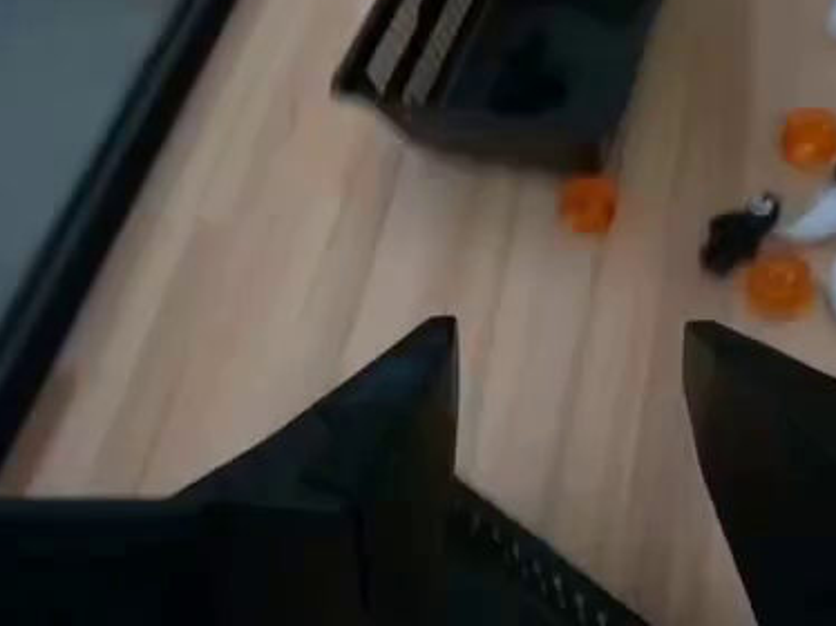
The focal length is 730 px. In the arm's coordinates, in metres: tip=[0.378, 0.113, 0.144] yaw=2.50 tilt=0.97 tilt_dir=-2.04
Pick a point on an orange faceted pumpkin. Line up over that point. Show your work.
Orange faceted pumpkin: pixel (814, 126)
Going straight down, the gripper lands at: (668, 546)
Gap right in the image: about 0.073 m
Gap up in the image: about 0.146 m
Image right, in the arm's axes = (cos(yaw), sin(yaw)) = (cos(2.50), sin(2.50)) = (-0.801, 0.598)
Image up, in the arm's axes = (-sin(yaw), cos(yaw)) = (-0.598, -0.801)
Move = gap right * image right + gap up * image up = 0.073 * (-0.801, 0.598) + 0.146 * (-0.598, -0.801) = (-0.146, -0.073) m
Target = tip + move = (0.378, 0.113) + (-0.146, -0.073) = (0.232, 0.040) m
Length of the move = sqrt((-0.146)^2 + (-0.073)^2) = 0.163 m
Already lined up (within 0.02 m)? 0.163 >= 0.02, so no
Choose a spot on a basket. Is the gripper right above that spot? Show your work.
Basket: pixel (497, 52)
Going straight down, the gripper lands at: (668, 546)
Gap right in the image: about -0.055 m
Gap up in the image: about 0.215 m
Image right, in the arm's axes = (cos(yaw), sin(yaw)) = (cos(2.50), sin(2.50)) = (-0.801, 0.598)
Image up, in the arm's axes = (-sin(yaw), cos(yaw)) = (-0.598, -0.801)
Move = gap right * image right + gap up * image up = -0.055 * (-0.801, 0.598) + 0.215 * (-0.598, -0.801) = (-0.085, -0.205) m
Target = tip + move = (0.378, 0.113) + (-0.085, -0.205) = (0.293, -0.092) m
Length of the move = sqrt((-0.085)^2 + (-0.205)^2) = 0.222 m
Lined up (within 0.02 m)? 0.222 >= 0.02, so no
